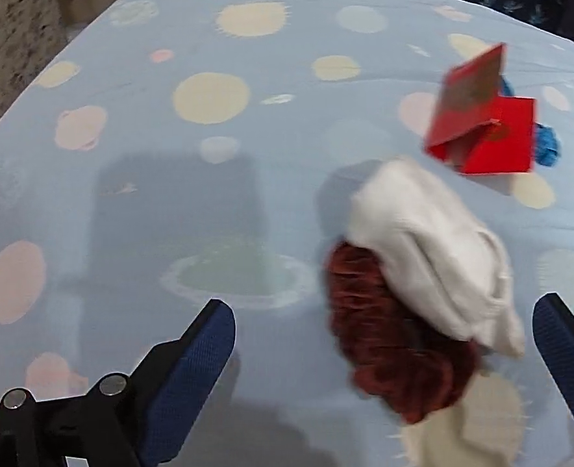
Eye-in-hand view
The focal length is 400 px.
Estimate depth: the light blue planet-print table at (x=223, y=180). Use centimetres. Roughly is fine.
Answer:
Depth: 22 centimetres.
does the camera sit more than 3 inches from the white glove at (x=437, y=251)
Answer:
yes
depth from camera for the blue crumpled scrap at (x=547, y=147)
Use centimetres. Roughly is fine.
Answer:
Looks like 23 centimetres.
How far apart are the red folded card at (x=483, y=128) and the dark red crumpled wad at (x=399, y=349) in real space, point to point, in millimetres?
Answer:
It's about 130 millimetres.
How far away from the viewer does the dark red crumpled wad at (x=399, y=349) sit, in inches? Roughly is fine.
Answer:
Approximately 6 inches.
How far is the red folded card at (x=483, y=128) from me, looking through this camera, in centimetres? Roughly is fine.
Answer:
Somewhere near 19 centimetres.
